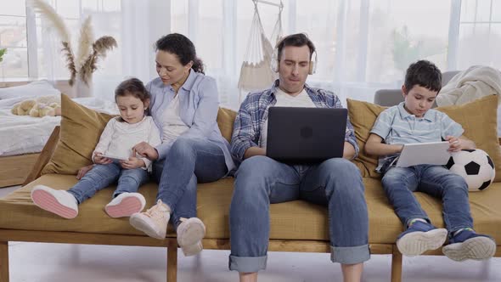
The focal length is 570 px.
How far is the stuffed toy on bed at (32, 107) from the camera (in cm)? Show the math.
Opposite edges: (11, 109), (60, 105)
Physical span ≈ 36.1 cm
Span in the image = √((60 − 11)² + (109 − 105)²) = 49 px
Distance = focal length × physical span / span in the image = 570 × 36.1 / 49 = 419.9 cm
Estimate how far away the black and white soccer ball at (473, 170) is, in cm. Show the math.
Opposite edges: (446, 168), (495, 168)
Physical span ≈ 18.9 cm
Span in the image = 495 − 446 = 49 px
Distance = focal length × physical span / span in the image = 570 × 18.9 / 49 = 219.9 cm
